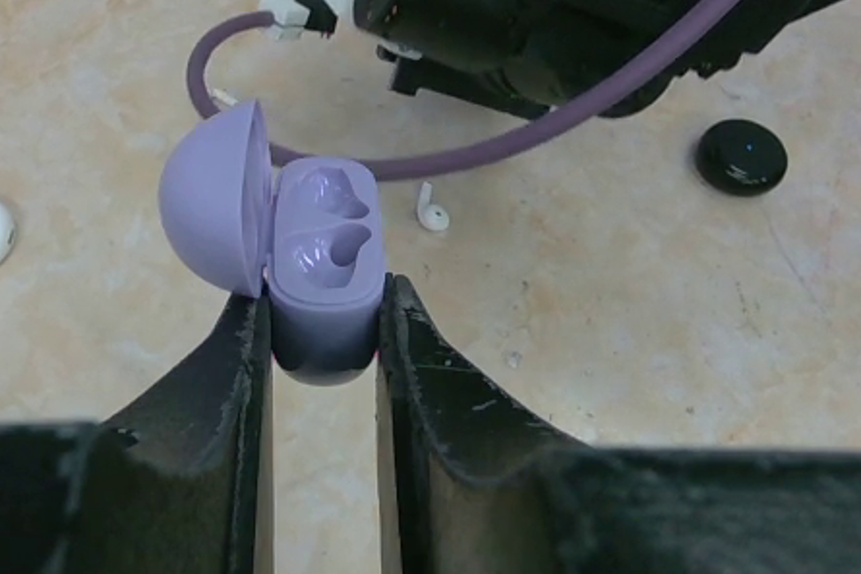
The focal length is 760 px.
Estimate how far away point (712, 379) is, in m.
0.384
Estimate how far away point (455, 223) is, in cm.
43.6
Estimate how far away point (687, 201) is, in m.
0.438
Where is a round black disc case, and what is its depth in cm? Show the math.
Position in the image: (742, 157)
Endpoints: (695, 158), (786, 158)
Size in pixels = 786 − 695 = 91 px
Real size ≈ 4.9 cm
Distance = focal length × real size ÷ size in pixels = 760 × 4.9 ÷ 91 = 40.9 cm
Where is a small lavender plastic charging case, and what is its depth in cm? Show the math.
Position in the image: (308, 236)
Endpoints: (195, 130), (376, 323)
Size in pixels = √((376 − 195)² + (323 − 130)²) = 265 px
Real size ≈ 4.5 cm
Distance = focal length × real size ÷ size in pixels = 760 × 4.5 ÷ 265 = 12.9 cm
